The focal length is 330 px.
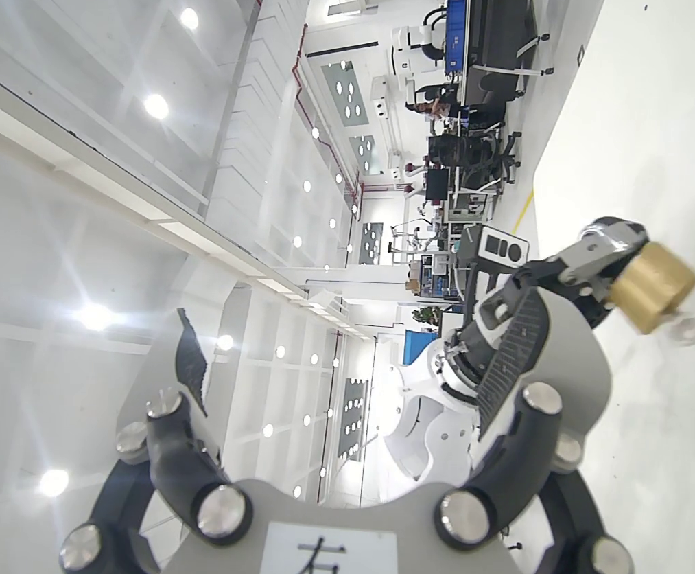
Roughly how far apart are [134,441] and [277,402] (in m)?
5.401

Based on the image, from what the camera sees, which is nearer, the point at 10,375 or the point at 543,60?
the point at 10,375

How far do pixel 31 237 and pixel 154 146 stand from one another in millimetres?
1371

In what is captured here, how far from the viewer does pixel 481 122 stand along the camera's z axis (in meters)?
4.435

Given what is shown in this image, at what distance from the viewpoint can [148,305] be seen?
121.53 inches

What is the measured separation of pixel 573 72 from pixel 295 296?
3639 mm

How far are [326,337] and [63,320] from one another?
425.3 cm

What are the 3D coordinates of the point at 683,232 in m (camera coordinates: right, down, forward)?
(0.263, -0.043, 0.255)

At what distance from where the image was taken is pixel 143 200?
2.469 meters

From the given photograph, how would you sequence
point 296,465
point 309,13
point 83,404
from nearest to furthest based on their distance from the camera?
point 83,404, point 309,13, point 296,465

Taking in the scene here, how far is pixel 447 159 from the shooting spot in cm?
443.7

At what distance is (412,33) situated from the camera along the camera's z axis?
3775 mm

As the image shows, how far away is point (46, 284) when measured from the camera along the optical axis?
2271 mm

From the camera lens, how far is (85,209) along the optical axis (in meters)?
2.486

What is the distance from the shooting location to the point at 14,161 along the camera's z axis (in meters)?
2.013

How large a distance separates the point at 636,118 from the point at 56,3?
11.649ft

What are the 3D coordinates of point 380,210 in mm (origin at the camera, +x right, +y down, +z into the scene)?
(604, -1324, 5875)

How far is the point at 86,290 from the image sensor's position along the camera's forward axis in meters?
2.544

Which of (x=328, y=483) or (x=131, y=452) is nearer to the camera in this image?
(x=131, y=452)

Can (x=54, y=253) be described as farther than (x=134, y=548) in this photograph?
Yes

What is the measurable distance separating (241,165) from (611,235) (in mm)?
4011

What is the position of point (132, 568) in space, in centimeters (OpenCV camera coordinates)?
(-4.2, 5.6, 5.7)

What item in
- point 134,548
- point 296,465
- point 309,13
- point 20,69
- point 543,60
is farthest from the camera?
point 296,465
